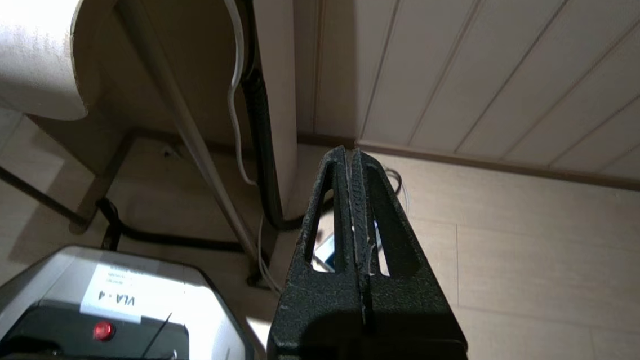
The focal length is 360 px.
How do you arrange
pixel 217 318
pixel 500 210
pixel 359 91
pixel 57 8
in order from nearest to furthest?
pixel 57 8
pixel 217 318
pixel 359 91
pixel 500 210

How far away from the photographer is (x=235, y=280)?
850 mm

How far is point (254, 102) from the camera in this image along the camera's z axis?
40.1 centimetres

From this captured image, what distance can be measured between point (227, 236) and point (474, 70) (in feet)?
2.19

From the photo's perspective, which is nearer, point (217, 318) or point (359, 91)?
point (217, 318)

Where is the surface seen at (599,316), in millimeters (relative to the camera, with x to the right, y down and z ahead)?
(667, 326, 861)

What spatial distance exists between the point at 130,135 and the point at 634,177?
1371 millimetres

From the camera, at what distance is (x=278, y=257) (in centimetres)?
86.2

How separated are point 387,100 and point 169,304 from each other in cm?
59.7

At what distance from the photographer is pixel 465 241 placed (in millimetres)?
939

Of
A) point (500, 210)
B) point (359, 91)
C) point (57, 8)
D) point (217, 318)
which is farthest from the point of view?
point (500, 210)

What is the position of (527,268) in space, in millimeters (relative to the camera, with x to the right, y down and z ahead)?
(522, 222, 910)

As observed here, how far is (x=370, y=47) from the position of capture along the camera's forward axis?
0.69 metres

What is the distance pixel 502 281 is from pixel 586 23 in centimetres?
59.8

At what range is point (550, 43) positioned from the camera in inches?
24.11

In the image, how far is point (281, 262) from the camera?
2.816 ft

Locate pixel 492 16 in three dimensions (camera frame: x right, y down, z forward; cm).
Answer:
(28.2, -26.7, 58.5)

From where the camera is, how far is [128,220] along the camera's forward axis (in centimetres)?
91.2

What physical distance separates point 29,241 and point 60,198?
0.398 ft

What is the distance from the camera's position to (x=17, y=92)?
18.9cm

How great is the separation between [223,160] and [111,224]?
31.0 cm

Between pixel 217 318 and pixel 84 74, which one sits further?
pixel 217 318

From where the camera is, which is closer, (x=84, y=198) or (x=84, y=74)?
(x=84, y=74)
